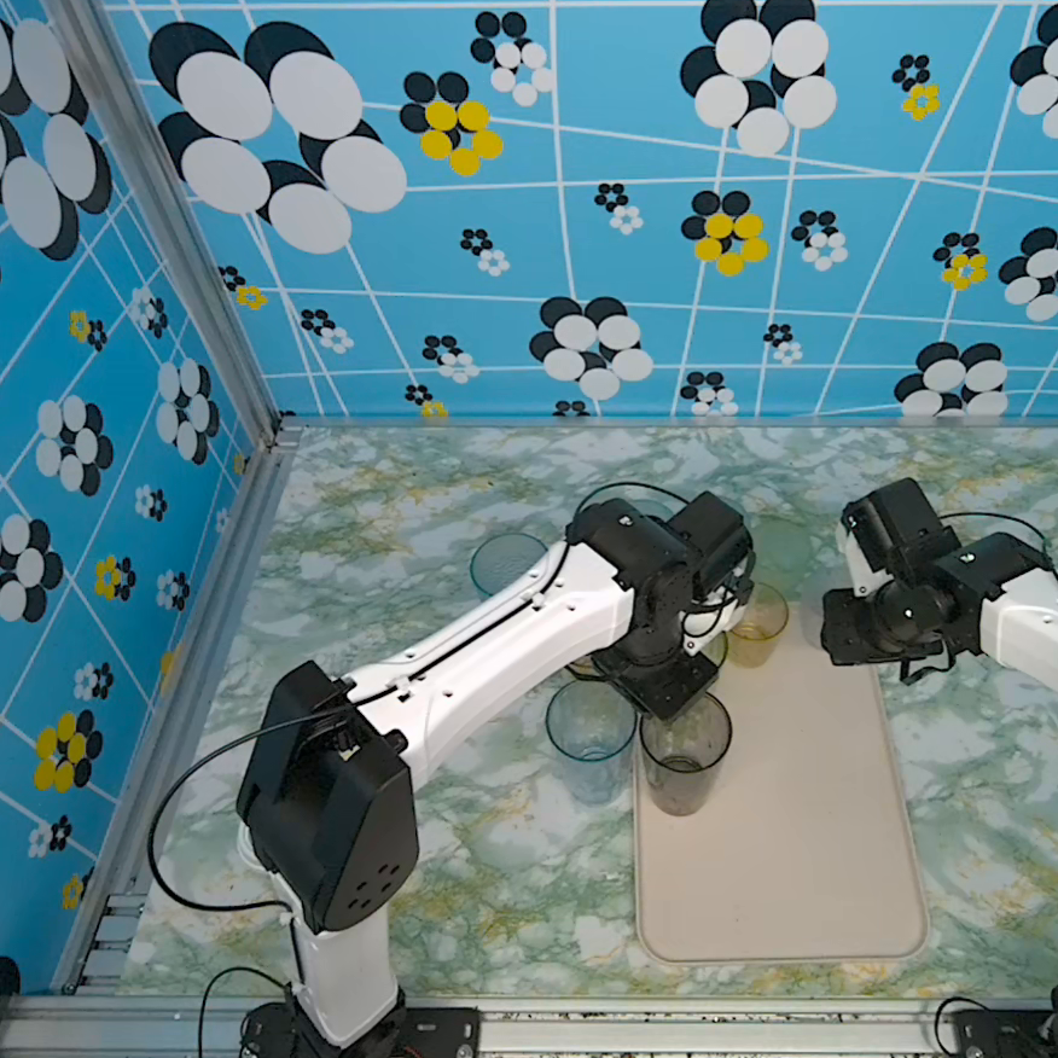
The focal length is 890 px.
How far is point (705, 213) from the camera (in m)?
1.029
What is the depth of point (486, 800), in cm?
90.1
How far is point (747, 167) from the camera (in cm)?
98.3
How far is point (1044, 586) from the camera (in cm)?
59.4
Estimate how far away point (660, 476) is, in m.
1.178
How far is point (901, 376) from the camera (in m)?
1.220
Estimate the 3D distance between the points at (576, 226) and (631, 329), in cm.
16.3
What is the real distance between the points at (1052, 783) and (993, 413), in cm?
54.5
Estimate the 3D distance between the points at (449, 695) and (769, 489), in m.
0.735
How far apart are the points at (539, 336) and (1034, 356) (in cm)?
65.9
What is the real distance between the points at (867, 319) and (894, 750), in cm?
53.6
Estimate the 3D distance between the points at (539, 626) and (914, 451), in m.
0.809
